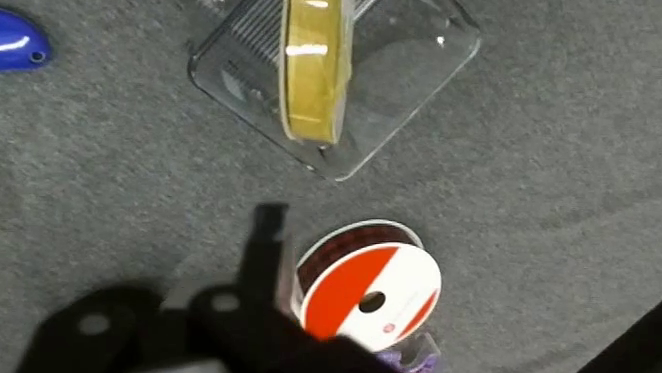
**Question:** Estimate the true distance between the red-and-white ribbon disc located at [376, 298] and the spot at pixel [623, 108].
**Answer:** About 8.6 in, straight-line.

**Question:** What is the distance between the camera and the yellow ribbon tape located at [319, 32]?
**Answer:** 11.4 in or so.

**Question:** Say the depth of the red-and-white ribbon disc located at [376, 298].
**Answer:** It's about 20.0 in away.

**Question:** Please determine how far apart the spot at pixel [512, 100] and the yellow ribbon tape located at [319, 32] are.
**Answer:** 8.7 in

**Question:** Now determine: the spot at pixel [19, 218] or the spot at pixel [623, 108], which is farther from the camera?
**Answer:** The spot at pixel [623, 108] is further.

